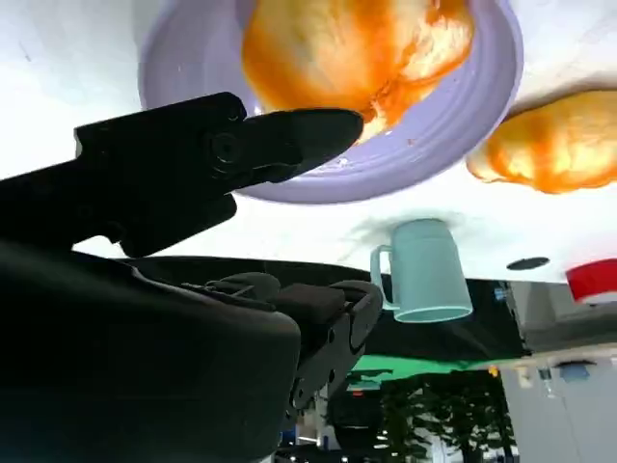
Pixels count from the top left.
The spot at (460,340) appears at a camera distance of 91.1 cm.
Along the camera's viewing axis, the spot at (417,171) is 26.9 cm out.
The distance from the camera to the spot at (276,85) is 15.6 cm.
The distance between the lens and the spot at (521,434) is 217.5 cm.
